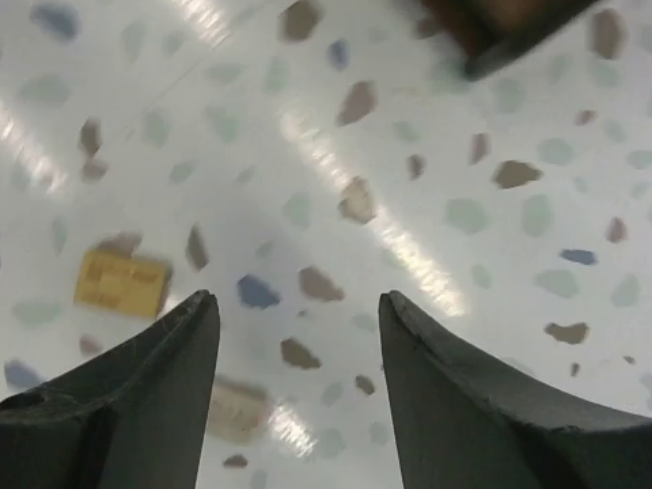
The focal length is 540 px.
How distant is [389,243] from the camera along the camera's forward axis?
227 millimetres

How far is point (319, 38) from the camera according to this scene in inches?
8.53

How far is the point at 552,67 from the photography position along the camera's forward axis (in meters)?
0.228

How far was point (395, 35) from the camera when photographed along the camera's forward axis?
0.220 meters

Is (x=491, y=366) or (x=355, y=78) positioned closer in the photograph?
(x=491, y=366)

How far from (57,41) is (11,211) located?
0.071 meters

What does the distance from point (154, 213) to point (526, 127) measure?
6.31 inches

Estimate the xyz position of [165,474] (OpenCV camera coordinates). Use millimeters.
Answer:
(-28, 40, 91)

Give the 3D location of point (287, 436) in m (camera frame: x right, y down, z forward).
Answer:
(-0.017, 0.083, 0.230)

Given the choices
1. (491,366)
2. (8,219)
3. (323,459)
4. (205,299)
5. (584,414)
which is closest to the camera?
(584,414)

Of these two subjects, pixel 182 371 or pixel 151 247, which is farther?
pixel 151 247

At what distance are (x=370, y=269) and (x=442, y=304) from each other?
0.035 meters

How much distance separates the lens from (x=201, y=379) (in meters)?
0.123

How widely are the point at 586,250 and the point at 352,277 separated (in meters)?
0.103

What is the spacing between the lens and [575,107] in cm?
23.1

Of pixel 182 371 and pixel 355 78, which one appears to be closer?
pixel 182 371

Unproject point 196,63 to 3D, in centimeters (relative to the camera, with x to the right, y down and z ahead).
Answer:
(-5.2, -7.3, 21.2)

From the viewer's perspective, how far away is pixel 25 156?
0.208 meters

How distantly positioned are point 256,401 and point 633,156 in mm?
193

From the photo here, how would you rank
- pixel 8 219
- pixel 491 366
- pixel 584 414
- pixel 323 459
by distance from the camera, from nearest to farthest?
1. pixel 584 414
2. pixel 491 366
3. pixel 8 219
4. pixel 323 459

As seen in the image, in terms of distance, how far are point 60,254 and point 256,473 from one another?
12.4cm

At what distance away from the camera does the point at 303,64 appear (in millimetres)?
217

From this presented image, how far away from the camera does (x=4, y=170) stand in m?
0.207
